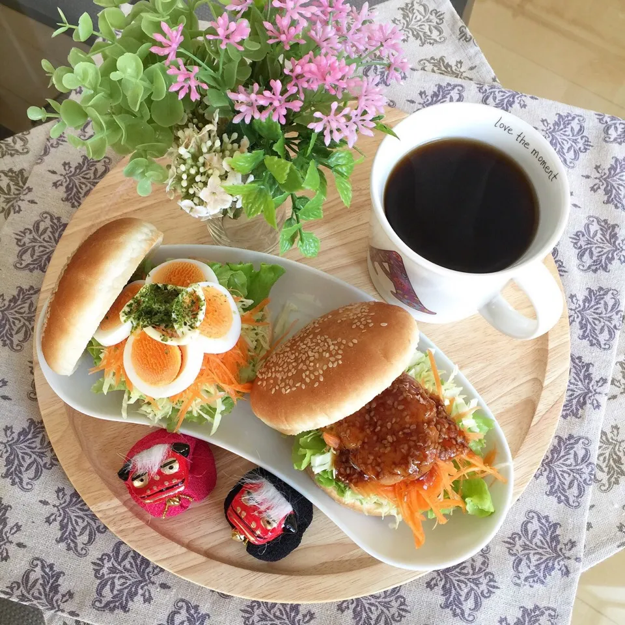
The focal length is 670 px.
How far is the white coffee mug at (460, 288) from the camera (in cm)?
31.7
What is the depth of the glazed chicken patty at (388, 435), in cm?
33.7
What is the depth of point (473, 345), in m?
0.375
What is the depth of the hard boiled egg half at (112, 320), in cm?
35.3
